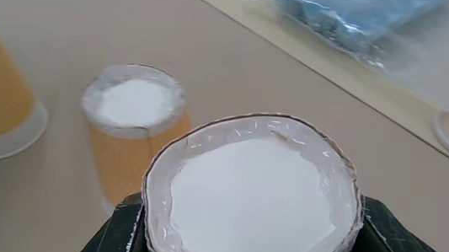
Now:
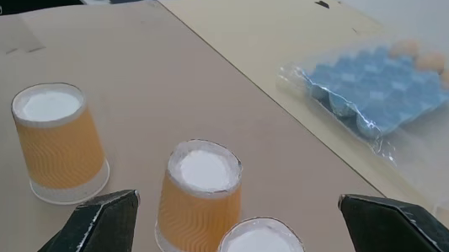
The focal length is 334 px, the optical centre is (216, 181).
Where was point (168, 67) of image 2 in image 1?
[117, 3]
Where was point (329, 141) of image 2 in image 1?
[307, 57]
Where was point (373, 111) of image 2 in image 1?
[356, 15]
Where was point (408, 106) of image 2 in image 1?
[396, 5]
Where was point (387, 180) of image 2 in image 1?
[378, 91]
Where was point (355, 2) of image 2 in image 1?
out of view
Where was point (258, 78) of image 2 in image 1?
[221, 3]
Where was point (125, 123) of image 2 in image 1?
[66, 66]
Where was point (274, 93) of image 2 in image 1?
[241, 15]
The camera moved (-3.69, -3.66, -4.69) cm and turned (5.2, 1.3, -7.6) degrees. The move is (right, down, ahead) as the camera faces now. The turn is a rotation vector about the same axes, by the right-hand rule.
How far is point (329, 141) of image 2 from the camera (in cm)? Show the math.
Same point in image 1: (307, 57)
Lens distortion: small
Without the rotation = (307, 57) rotated by (-5.2, -1.3, 7.6) degrees = (310, 103)
Parallax in y = 103 - 141 = -38 px
Pixels from centre = 103 - 181 = -78 px
Depth = (focal length * move down - pixels from centre * move ahead) / parallax = (334 * (-3.66) - (-78) * (-4.69)) / (-38) = (-1222.44 - 365.82) / (-38) = -1588.26 / (-38) = 41.8 cm
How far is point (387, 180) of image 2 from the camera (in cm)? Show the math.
Same point in image 1: (378, 91)
Lens distortion: small
Without the rotation = (378, 91) rotated by (-5.2, -1.3, 7.6) degrees = (374, 144)
Parallax in y = 144 - 180 = -36 px
Pixels from centre = 144 - 181 = -37 px
Depth = (focal length * move down - pixels from centre * move ahead) / parallax = (334 * (-3.66) - (-37) * (-4.69)) / (-36) = (-1222.44 - 173.53) / (-36) = -1395.97 / (-36) = 38.8 cm
